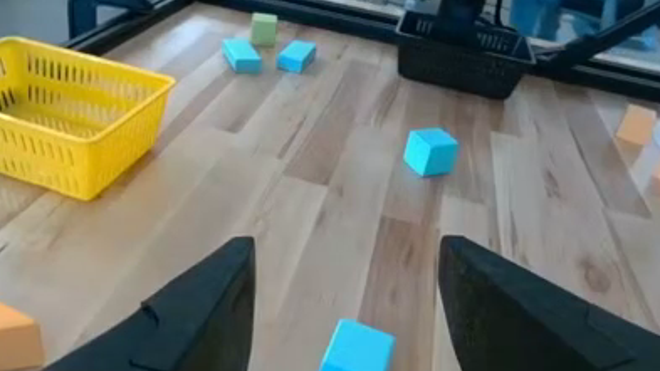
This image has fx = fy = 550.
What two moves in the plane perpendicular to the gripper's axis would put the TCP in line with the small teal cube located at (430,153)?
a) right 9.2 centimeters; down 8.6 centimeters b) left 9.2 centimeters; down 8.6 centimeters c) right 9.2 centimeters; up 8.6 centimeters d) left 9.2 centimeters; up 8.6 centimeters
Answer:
a)
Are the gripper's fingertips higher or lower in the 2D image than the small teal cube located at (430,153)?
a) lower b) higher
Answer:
a)
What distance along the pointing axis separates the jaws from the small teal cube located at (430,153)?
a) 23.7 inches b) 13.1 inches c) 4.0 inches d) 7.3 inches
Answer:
b)
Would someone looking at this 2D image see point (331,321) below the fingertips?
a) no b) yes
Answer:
b)
